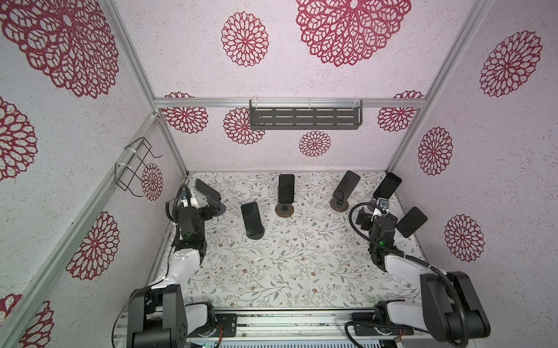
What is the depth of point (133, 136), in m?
0.845
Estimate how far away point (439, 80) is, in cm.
86.5
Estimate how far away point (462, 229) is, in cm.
80.2
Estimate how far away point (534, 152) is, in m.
0.574
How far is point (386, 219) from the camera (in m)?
0.706
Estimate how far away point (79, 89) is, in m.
0.609
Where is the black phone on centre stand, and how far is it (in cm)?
(285, 192), 99.8 cm
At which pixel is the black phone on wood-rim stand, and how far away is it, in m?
(344, 189), 1.023 m
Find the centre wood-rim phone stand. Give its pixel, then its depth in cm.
(283, 210), 106.3 cm
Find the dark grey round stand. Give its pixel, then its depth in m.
(256, 233), 0.933 m
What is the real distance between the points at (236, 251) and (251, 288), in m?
0.170
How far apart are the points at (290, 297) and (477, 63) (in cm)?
105.4
